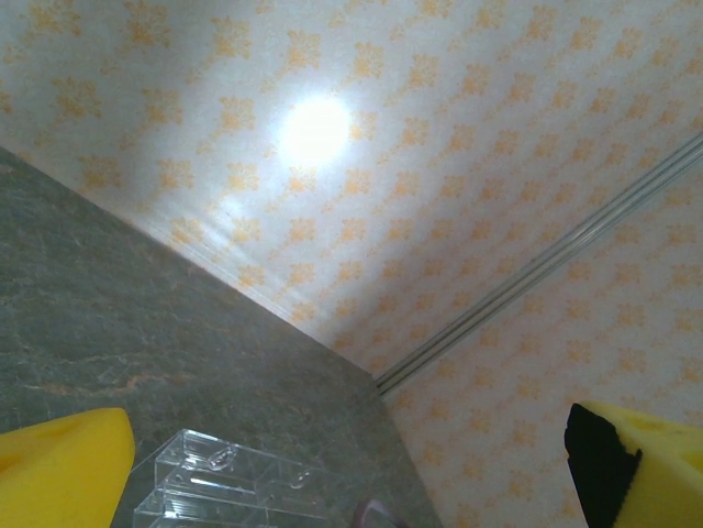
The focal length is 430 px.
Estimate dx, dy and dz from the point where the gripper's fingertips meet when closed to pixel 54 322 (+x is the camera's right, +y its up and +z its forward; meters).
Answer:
(-0.272, -0.019, 0.304)

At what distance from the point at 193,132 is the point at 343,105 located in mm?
217

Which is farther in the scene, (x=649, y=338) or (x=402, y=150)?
(x=649, y=338)

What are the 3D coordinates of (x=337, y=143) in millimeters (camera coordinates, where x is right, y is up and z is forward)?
(-13, 188, 670)

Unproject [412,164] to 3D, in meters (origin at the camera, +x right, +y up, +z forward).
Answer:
(0.113, 0.171, 0.737)

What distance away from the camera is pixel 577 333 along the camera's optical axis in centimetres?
88.5

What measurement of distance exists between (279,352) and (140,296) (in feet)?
0.90

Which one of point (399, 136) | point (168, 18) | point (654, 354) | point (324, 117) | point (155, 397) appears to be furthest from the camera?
point (654, 354)

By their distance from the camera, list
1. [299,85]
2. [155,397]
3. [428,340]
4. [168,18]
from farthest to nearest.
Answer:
[428,340], [299,85], [168,18], [155,397]

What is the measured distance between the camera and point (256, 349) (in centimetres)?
67.8

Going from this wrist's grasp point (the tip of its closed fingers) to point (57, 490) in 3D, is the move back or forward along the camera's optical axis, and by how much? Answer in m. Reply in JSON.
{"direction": "back", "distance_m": 0.021}

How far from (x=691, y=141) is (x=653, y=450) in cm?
112.9

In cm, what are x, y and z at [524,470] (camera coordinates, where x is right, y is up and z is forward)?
(33.9, -38.9, 81.4)

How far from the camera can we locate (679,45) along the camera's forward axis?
76.7 centimetres

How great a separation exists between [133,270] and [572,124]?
2.560 ft

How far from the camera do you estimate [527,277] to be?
38.73 inches

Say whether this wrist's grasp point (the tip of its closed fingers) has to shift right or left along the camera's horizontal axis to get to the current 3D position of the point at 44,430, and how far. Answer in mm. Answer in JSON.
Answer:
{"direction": "left", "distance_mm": 58}

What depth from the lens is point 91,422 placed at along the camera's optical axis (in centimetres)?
8.3

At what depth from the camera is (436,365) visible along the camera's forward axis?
103.3 centimetres

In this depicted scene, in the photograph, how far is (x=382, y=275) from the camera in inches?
34.38

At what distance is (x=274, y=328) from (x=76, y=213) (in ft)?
1.21

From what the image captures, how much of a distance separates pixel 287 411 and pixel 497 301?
0.59 m

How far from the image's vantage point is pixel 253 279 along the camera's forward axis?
0.77m

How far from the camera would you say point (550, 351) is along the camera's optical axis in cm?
89.7

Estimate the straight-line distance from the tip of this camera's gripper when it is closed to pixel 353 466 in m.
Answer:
0.65

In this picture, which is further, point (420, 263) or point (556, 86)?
point (420, 263)

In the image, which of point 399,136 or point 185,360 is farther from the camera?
point 399,136
